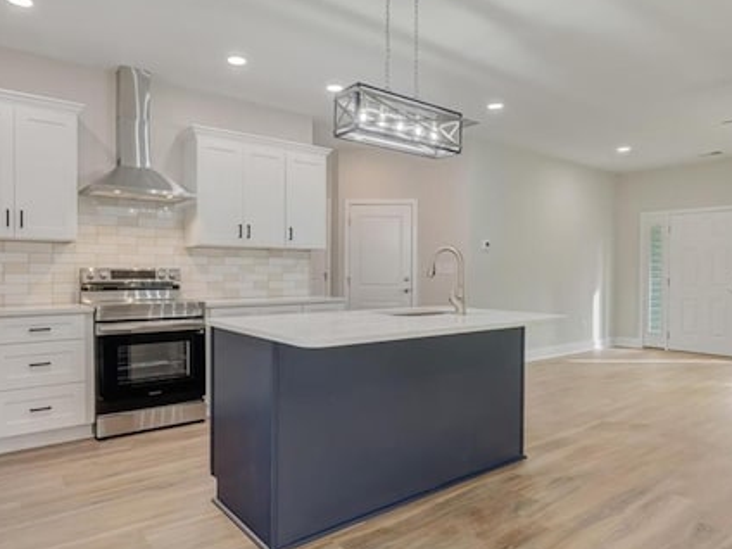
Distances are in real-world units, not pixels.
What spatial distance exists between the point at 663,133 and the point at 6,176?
21.4 ft

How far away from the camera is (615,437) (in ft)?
12.5

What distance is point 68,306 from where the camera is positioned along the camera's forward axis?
12.4 ft

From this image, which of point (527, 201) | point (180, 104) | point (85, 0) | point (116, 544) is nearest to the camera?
point (116, 544)

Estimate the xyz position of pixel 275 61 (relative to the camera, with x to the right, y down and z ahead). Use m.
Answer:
(-0.70, -1.65, 3.87)

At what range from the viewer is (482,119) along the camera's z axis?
17.9ft

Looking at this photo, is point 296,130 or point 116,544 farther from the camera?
point 296,130

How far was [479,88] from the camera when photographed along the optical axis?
448 cm

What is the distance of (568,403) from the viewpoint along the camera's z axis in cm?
477

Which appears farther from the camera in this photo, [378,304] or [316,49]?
[378,304]

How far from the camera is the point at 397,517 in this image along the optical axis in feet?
8.41

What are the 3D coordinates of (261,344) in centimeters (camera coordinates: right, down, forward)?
(-47, 31, 226)

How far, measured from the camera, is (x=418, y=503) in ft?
8.90

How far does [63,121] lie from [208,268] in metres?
1.67

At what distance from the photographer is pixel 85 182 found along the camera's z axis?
402 centimetres

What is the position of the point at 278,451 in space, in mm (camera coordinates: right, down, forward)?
(-379, 761, 2205)

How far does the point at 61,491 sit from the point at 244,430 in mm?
1280

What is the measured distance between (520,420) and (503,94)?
9.49ft

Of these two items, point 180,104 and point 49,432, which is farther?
point 180,104

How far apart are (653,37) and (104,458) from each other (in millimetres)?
4636

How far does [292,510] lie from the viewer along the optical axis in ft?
7.45

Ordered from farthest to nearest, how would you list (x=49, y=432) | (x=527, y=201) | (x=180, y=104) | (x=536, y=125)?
1. (x=527, y=201)
2. (x=536, y=125)
3. (x=180, y=104)
4. (x=49, y=432)

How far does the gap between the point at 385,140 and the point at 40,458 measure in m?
3.01
